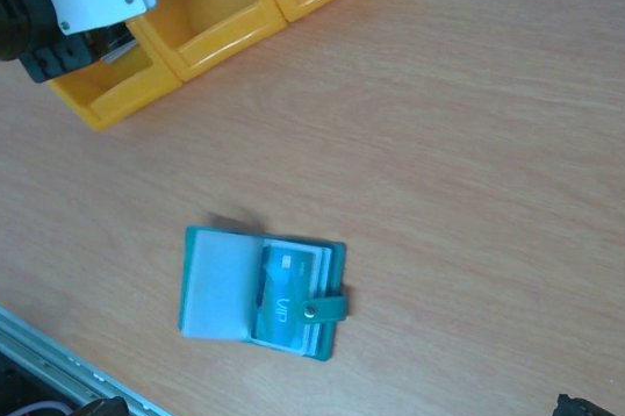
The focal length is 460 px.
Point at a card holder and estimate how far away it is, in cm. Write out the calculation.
Position in the image: (261, 289)
Edge pixels: (183, 283), (347, 303)
Size in the image = √((347 − 183)² + (303 − 283)²) = 165 px
Actual size ≈ 14.4 cm
Depth = focal length × actual size / size in the image = 460 × 14.4 / 165 = 40.1 cm
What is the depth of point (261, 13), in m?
0.397
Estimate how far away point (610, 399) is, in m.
0.325
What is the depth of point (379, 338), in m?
0.389
